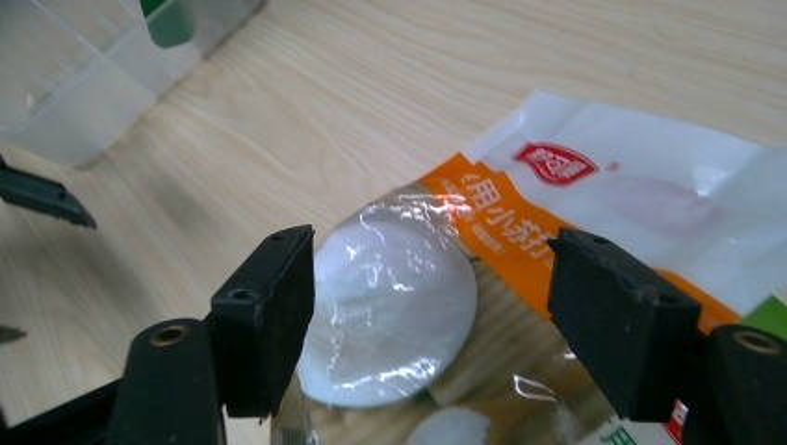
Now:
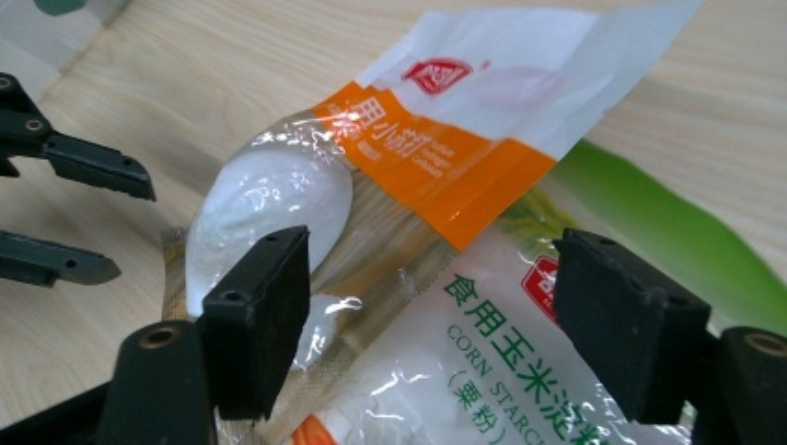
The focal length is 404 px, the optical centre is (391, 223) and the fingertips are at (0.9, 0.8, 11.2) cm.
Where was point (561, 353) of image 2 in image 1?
out of view
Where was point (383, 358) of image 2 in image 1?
out of view
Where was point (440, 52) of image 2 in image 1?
[555, 138]
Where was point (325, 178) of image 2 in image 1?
[441, 261]
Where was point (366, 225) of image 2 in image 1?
[501, 332]
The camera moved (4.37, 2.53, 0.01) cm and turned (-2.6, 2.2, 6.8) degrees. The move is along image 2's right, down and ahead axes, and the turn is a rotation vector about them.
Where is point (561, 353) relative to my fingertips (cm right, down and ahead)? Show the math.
Match in image 1: out of view, so can't triangulate
Estimated depth ≈ 12.6 cm
Right of the camera = (x - centre x) * depth / focal length = (561 - 391) * 12.6 / 404 = 5.3 cm
Down from the camera = (y - centre y) * depth / focal length = (353 - 223) * 12.6 / 404 = 4.1 cm
Offset = (right, down, depth) - fingertips = (5.3, 4.1, 12.6) - (0.9, 0.8, 11.2) = (4.4, 3.3, 1.4) cm
Is that point where the fingertips would close? no
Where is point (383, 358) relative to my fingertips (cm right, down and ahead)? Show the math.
Match in image 1: out of view, so can't triangulate
Estimated depth ≈ 12.3 cm
Right of the camera = (x - centre x) * depth / focal length = (383 - 391) * 12.3 / 404 = -0.2 cm
Down from the camera = (y - centre y) * depth / focal length = (358 - 223) * 12.3 / 404 = 4.1 cm
Offset = (right, down, depth) - fingertips = (-0.2, 4.1, 12.3) - (0.9, 0.8, 11.2) = (-1.1, 3.3, 1.1) cm
Is that point where the fingertips would close? no
